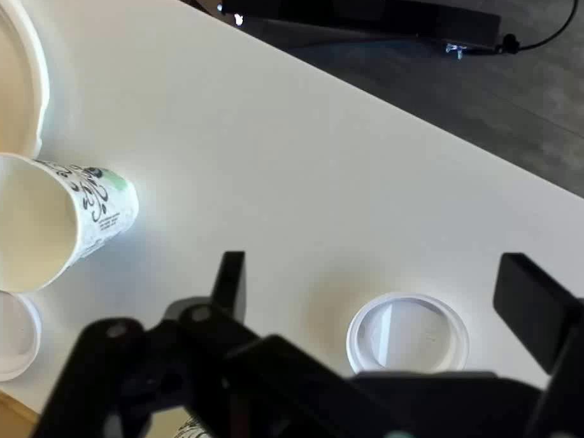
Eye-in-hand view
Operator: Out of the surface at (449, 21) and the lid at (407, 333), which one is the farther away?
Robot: the surface at (449, 21)
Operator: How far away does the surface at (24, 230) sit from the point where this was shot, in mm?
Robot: 327 mm
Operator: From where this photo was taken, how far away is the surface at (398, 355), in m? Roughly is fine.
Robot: 0.39 m
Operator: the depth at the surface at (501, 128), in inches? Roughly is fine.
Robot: 47 in
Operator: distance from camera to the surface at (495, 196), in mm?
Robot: 364 mm
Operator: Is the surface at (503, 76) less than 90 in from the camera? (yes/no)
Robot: yes
